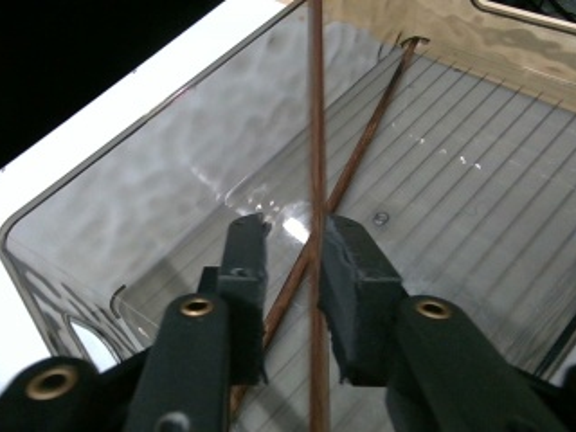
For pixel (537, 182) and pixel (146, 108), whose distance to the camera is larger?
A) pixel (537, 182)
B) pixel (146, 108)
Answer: B
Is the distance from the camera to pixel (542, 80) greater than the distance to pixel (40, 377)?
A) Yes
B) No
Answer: A
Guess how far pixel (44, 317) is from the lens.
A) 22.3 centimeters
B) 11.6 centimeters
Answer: B
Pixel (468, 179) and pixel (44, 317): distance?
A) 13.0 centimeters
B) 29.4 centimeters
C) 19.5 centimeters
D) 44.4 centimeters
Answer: C
